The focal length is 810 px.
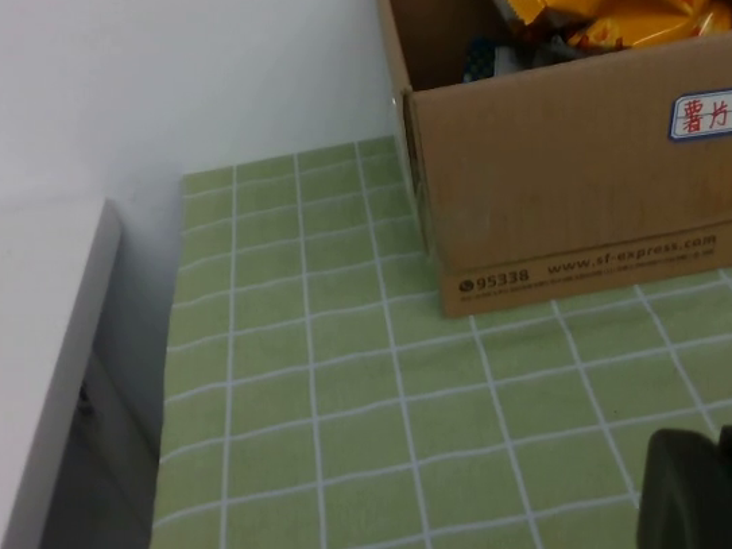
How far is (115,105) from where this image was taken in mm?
634

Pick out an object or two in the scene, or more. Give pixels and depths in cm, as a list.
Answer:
- green checked cloth (364, 406): 45.8 cm

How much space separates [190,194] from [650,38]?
37.2 cm

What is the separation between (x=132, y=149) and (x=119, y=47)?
0.284 ft

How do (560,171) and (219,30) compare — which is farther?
(219,30)

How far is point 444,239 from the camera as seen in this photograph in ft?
1.459

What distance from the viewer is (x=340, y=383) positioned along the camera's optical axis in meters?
0.475

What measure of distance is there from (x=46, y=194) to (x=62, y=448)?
25.2 centimetres

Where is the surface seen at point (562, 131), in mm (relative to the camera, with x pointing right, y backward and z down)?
(96, -396, -70)

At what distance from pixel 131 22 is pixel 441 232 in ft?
0.990

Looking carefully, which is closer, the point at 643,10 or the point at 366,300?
the point at 643,10

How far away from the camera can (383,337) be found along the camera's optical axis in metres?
0.498

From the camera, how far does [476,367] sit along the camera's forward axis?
466mm

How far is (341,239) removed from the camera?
58.2 centimetres

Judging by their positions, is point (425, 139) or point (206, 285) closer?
point (425, 139)

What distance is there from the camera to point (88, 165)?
0.667 metres

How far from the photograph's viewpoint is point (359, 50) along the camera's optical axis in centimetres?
62.2

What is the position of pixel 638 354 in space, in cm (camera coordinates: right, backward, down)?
(15.2, -45.3, 4.5)
